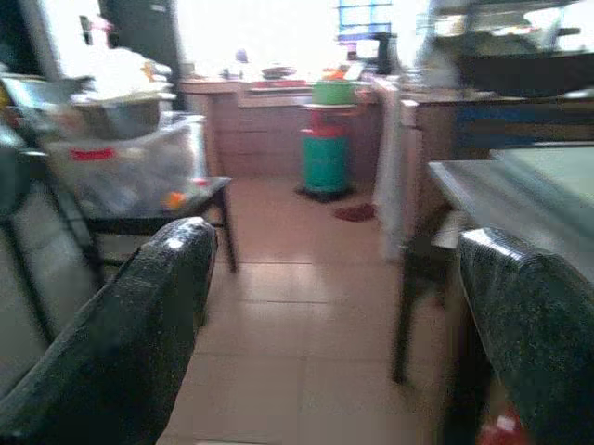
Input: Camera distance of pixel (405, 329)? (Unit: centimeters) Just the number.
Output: 94.6
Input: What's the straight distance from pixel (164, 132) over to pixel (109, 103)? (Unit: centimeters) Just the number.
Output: 16.4
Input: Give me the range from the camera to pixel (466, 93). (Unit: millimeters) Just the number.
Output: 1058
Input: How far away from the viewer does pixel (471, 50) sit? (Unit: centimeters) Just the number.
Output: 105.4
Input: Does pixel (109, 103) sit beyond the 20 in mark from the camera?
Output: Yep
